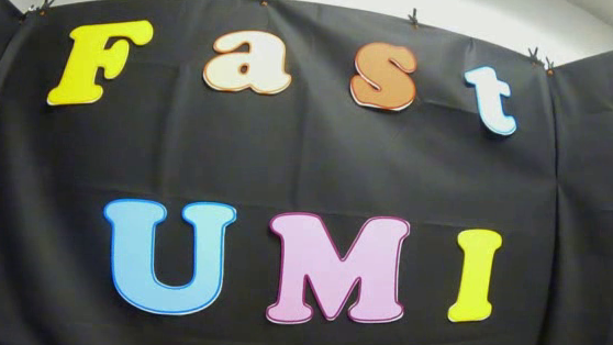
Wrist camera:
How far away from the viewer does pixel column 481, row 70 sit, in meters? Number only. 0.983
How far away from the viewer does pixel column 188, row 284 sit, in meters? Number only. 0.756
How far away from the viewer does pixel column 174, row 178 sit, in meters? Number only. 0.810
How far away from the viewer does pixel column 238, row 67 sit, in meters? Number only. 0.899
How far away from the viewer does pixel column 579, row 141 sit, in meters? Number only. 0.913
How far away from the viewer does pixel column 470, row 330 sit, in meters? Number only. 0.836
